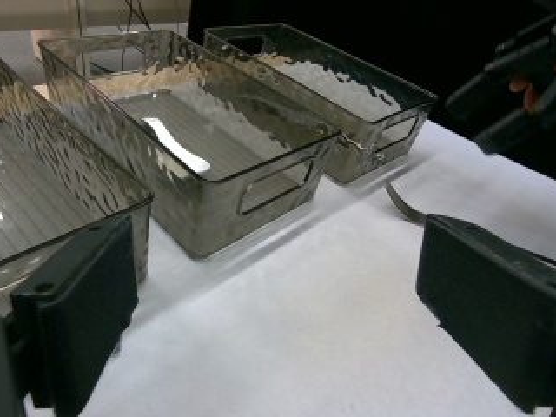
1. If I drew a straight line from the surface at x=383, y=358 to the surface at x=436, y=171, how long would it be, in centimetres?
roughly 29.5 centimetres
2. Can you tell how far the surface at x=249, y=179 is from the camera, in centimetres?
It's 26.2 centimetres away.
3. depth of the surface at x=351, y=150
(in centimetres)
38.1 centimetres, roughly.
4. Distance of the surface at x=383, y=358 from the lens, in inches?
Somewhere near 10.2 inches.
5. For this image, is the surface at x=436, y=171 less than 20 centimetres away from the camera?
No
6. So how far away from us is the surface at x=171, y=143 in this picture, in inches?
The surface at x=171, y=143 sits about 14.6 inches away.
